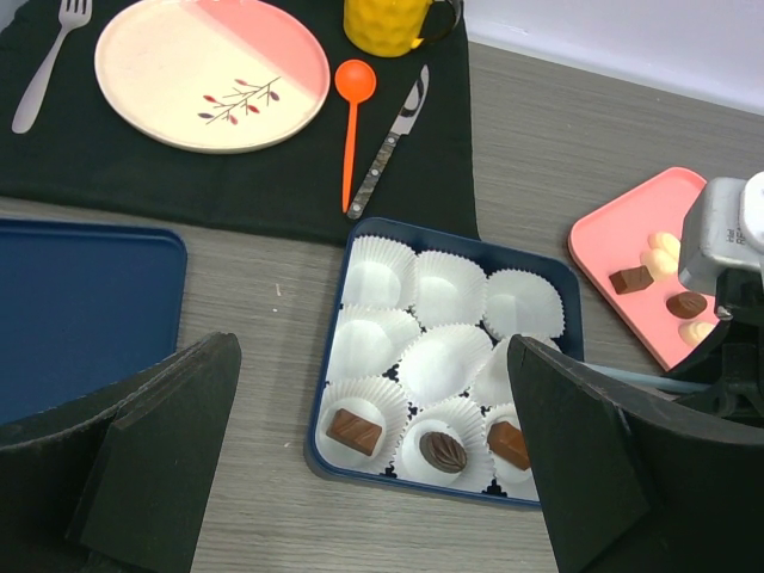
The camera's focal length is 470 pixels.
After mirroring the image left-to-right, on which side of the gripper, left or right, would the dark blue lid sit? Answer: Right
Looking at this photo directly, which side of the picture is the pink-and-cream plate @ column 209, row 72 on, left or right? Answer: Left
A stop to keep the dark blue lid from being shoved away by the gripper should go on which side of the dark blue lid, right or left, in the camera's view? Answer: Left
